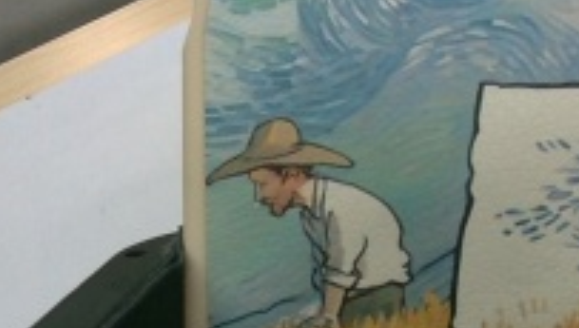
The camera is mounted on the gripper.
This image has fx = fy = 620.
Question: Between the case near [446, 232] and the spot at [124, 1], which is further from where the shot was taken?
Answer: The spot at [124, 1].

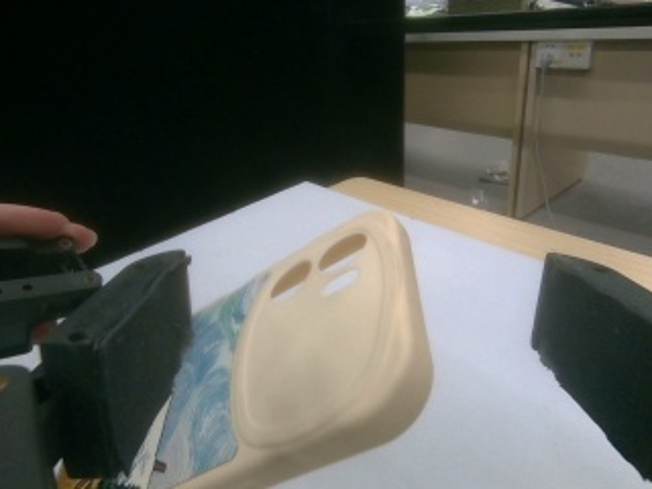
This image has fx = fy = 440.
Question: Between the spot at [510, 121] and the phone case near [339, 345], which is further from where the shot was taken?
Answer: The spot at [510, 121].

